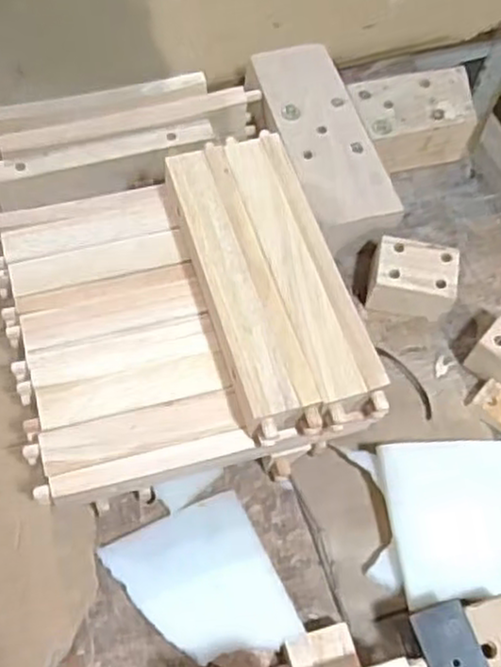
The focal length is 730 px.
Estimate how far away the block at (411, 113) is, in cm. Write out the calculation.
Edge pixels: (365, 127), (474, 106)
Physical span ≈ 11.6 cm
Span in pixels = √((474 − 365)² + (127 − 106)²) = 111 px
Depth = focal length × physical span ÷ span in pixels = 730 × 11.6 ÷ 111 = 76.3 cm
